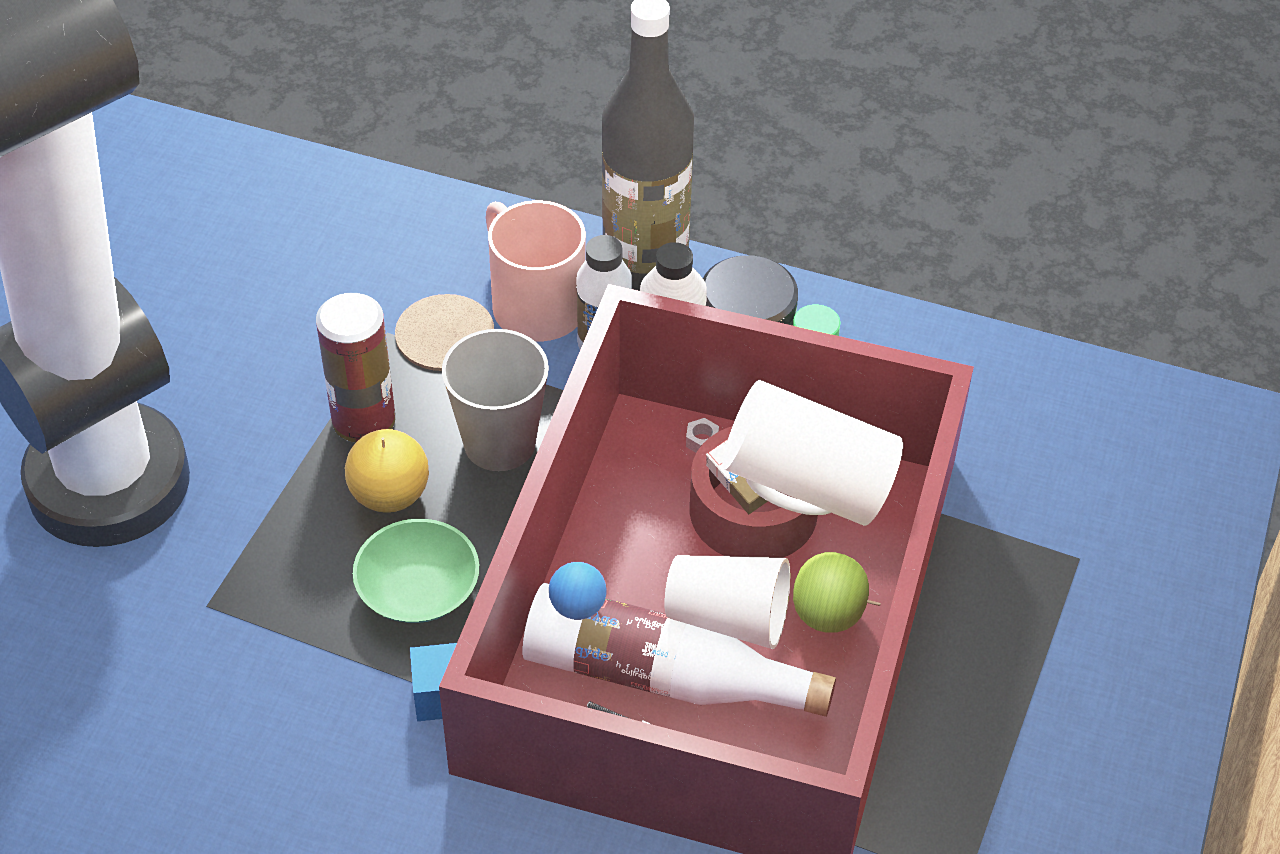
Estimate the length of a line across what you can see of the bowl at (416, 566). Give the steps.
Physical span ≈ 8.5 cm
Opposite edges: (416, 519), (416, 622)
Apparent span = 622 - 519 = 103 px
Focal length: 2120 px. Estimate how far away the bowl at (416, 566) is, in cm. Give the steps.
Depth = focal length * physical span / apparent span = 2120 * 8.5 / 103 = 175.0 cm
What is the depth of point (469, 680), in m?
1.478
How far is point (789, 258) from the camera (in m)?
3.066
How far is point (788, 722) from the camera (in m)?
1.595
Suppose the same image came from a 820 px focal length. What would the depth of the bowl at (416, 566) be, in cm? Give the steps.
Depth = focal length * physical span / apparent span = 820 * 8.5 / 103 = 67.7 cm
